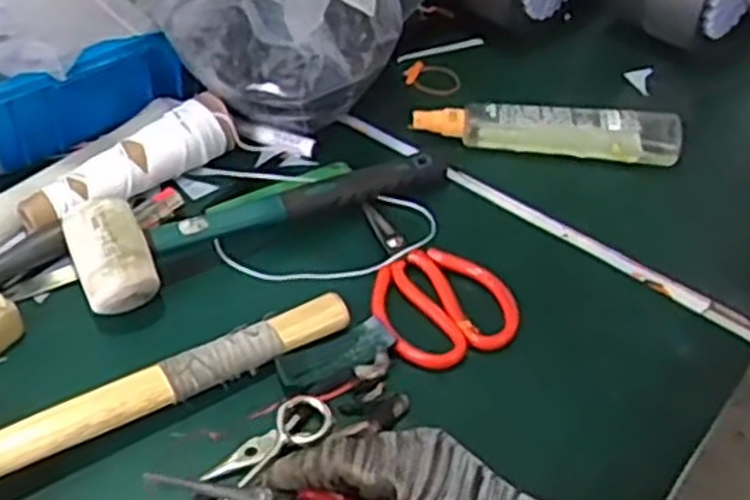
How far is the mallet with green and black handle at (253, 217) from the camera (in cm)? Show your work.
Endpoints: (77, 278), (437, 160)
True size ≈ 27.5 cm
Size in pixels = sqrt((437 - 77)^2 + (278 - 160)^2) = 379 px
Focal length ≈ 860 px
Depth = focal length * true size / size in pixels = 860 * 27.5 / 379 = 62.4 cm
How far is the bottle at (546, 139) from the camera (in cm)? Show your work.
Endpoints: (411, 115), (682, 140)
True size ≈ 22.7 cm
Size in pixels = sqrt((682 - 411)^2 + (140 - 115)^2) = 272 px
Depth = focal length * true size / size in pixels = 860 * 22.7 / 272 = 71.8 cm
